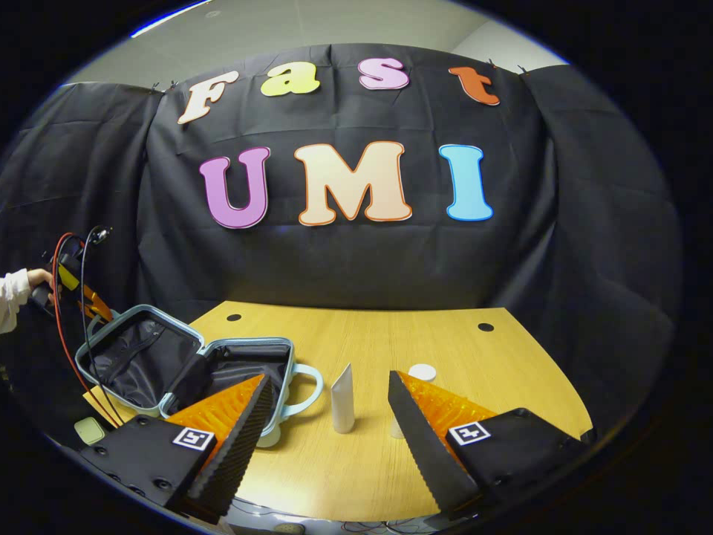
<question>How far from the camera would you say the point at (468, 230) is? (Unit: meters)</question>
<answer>0.750 m.</answer>
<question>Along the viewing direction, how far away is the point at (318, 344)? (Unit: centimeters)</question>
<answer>64.3 cm.</answer>
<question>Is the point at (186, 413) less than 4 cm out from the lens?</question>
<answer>No.</answer>
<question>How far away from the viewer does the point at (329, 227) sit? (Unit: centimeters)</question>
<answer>76.7 cm.</answer>
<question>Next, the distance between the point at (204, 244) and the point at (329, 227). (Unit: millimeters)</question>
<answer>513 mm.</answer>
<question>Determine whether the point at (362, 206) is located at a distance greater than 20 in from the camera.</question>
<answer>Yes.</answer>
